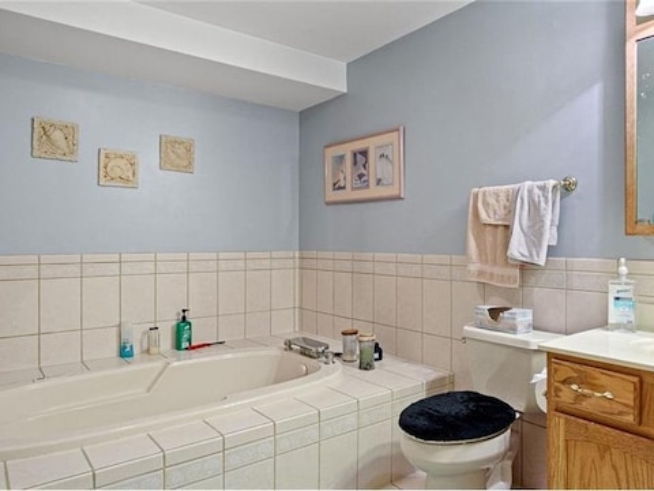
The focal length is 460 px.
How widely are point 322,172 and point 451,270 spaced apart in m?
1.33

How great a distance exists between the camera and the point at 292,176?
353cm

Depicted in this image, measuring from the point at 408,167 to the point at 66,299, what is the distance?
2.07 meters

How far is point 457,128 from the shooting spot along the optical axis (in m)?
2.37

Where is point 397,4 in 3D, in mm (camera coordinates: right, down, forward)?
(360, -1229, 2335)

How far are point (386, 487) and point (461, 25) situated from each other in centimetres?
231

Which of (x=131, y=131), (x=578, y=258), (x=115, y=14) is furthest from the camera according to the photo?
(x=131, y=131)

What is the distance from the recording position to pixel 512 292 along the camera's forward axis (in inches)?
82.9

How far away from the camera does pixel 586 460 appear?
133cm

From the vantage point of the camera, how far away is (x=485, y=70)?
7.33 ft

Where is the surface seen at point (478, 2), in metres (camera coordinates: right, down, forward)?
(0.76, -1.21, 2.26)

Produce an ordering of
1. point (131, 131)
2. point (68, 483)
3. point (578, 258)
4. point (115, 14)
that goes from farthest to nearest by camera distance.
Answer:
point (131, 131)
point (115, 14)
point (578, 258)
point (68, 483)

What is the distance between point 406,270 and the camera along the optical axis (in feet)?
8.71

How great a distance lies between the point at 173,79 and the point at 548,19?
2.09m

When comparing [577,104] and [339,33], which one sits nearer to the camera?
[577,104]

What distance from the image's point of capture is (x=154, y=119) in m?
2.92

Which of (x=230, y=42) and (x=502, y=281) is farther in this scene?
(x=230, y=42)

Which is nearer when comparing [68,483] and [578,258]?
[68,483]

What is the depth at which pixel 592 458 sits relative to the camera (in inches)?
51.9

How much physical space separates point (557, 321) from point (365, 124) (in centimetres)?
166

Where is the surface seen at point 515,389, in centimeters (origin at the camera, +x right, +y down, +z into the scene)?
(78, 59, 186)

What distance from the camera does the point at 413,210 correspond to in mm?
2620

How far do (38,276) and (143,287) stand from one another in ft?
1.78
